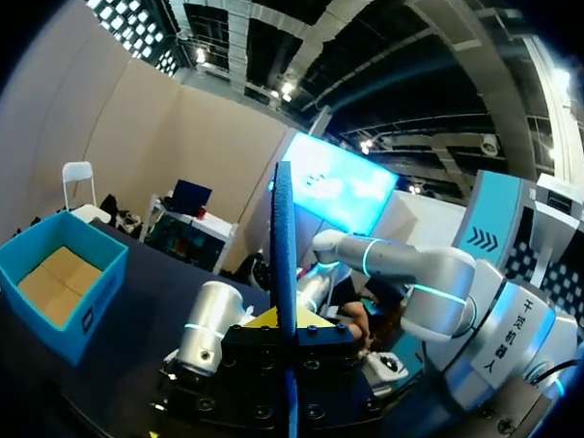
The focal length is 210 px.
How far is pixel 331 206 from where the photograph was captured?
1694mm

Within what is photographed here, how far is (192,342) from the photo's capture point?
0.278 metres

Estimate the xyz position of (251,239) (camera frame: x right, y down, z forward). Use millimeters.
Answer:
(-436, 222, 2164)

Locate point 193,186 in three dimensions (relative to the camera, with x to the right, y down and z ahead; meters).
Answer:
(-0.762, -0.257, 1.445)

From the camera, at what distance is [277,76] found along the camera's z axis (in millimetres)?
5361

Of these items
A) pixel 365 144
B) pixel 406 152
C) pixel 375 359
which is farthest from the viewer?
pixel 365 144

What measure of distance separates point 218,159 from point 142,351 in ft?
6.425

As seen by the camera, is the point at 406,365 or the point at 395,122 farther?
the point at 395,122

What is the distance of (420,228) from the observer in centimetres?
253.9

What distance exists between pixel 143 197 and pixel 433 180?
26.417 feet

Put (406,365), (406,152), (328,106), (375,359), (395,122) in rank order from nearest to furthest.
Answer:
(375,359) < (406,365) < (395,122) < (328,106) < (406,152)

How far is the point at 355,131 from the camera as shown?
623.2cm

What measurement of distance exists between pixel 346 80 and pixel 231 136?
434.2 centimetres

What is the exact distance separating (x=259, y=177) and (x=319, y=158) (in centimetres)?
68.4

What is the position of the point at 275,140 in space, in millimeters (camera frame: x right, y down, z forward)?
(-171, -829, 2037)

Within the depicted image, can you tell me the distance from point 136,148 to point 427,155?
7294 millimetres

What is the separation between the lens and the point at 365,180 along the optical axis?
1.574 m

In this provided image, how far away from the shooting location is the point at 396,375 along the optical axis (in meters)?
1.111

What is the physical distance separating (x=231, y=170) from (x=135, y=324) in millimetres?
1837

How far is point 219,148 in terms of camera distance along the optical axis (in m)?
1.964

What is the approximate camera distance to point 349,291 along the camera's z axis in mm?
1122

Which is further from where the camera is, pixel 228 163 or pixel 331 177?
pixel 228 163

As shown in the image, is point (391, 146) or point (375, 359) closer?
point (375, 359)
